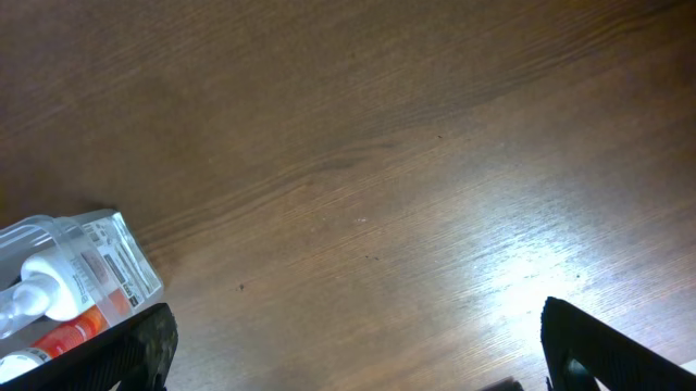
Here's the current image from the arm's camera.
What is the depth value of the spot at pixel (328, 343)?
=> 409 millimetres
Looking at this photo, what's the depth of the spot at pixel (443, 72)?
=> 358 millimetres
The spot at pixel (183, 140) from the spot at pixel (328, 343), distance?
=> 278 millimetres
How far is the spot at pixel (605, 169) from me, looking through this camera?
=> 376 millimetres
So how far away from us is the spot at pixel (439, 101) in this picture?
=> 363 millimetres
